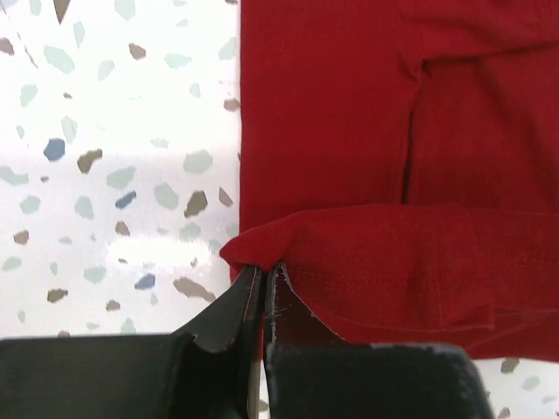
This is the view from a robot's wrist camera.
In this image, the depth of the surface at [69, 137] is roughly 215 millimeters.
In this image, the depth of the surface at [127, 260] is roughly 230 millimeters.
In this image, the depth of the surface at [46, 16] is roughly 203 millimeters.
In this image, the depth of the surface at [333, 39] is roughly 199 millimeters.
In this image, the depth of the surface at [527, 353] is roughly 236 millimeters.
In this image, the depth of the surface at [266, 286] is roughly 113 millimeters.
